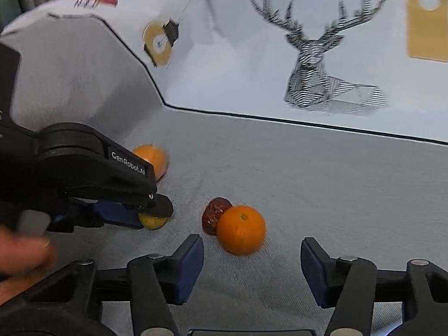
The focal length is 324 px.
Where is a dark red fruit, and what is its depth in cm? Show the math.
Position in the image: (214, 215)
Endpoints: (205, 232), (223, 197)
Size in pixels = √((223 - 205)² + (232 - 197)²) = 39 px
Physical size ≈ 3.3 cm
Depth = focal length × physical size / size in pixels = 324 × 3.3 / 39 = 27.4 cm
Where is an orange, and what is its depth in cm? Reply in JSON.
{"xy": [241, 230], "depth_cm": 23.6}
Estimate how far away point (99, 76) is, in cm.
30.4
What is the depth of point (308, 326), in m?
0.20
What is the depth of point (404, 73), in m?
0.35
